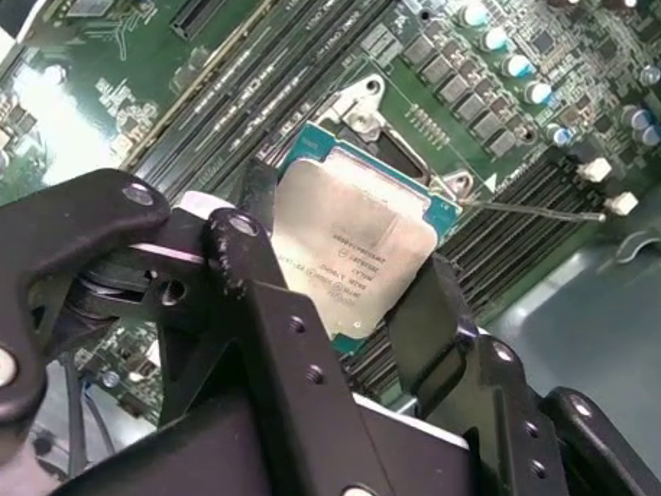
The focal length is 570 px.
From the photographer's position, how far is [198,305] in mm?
106

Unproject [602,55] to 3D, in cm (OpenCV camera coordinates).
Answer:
(10.9, -7.7, 23.6)

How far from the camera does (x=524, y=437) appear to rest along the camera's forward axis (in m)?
0.092

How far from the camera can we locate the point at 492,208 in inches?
9.94

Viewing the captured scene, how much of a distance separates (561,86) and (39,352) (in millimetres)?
230

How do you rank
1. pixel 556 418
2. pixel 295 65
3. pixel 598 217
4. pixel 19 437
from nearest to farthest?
1. pixel 19 437
2. pixel 556 418
3. pixel 295 65
4. pixel 598 217

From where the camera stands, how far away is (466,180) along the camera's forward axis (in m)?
0.250

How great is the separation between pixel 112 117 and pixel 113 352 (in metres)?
0.111

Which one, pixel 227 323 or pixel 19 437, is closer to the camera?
pixel 19 437

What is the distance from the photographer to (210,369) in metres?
0.091

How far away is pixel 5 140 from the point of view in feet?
0.739

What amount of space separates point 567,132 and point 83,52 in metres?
0.196

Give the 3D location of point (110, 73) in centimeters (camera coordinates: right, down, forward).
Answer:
(-8.7, -6.9, 22.3)

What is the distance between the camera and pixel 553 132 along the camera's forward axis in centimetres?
23.9

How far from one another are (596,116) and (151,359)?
0.733 ft

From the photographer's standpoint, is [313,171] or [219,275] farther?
[313,171]

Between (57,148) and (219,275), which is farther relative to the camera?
(57,148)

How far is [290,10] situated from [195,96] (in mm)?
49

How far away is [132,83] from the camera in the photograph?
225mm

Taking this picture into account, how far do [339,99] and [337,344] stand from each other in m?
0.114

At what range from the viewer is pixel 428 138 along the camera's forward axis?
0.242m

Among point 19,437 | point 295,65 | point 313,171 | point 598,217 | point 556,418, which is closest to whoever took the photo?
point 19,437

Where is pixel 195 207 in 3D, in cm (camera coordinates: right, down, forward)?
(-2.9, -0.9, 12.2)
